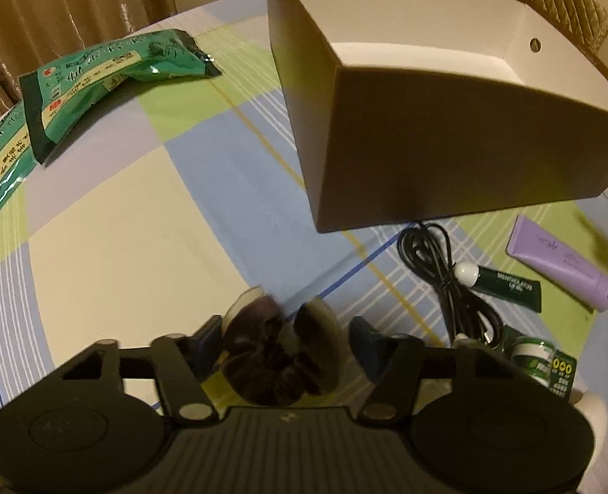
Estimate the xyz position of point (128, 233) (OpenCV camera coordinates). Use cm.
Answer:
(-12.9, -1.0, 20.7)

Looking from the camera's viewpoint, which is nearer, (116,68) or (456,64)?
(116,68)

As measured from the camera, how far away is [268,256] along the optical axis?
0.204 meters

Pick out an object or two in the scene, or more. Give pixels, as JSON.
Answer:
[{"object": "dark scrunchie", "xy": [278, 357]}]

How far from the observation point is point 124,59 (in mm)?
242

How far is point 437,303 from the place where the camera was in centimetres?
19.4

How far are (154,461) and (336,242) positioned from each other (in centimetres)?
18.0

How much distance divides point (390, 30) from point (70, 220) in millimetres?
400

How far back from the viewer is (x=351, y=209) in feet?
0.627

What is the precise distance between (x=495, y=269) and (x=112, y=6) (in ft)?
4.715

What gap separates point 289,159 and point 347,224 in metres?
0.074

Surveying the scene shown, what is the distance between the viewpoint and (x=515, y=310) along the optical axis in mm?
192

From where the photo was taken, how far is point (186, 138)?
0.819 ft

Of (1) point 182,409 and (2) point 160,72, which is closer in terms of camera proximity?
(1) point 182,409

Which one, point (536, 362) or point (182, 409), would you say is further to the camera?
point (536, 362)

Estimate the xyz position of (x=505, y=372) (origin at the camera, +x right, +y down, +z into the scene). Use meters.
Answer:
(0.058, 0.035, 0.071)

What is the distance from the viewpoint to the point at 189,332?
7.07 inches

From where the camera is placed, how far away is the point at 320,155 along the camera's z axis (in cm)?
15.4
